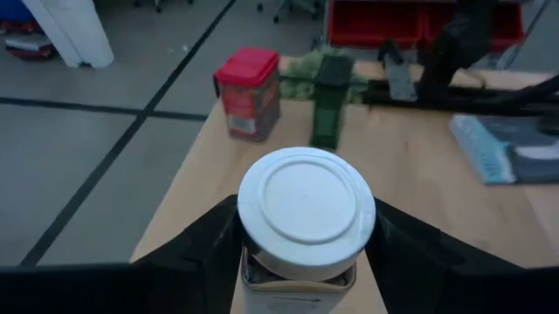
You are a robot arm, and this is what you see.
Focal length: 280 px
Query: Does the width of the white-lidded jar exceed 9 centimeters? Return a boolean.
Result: false
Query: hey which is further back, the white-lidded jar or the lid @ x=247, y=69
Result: the lid
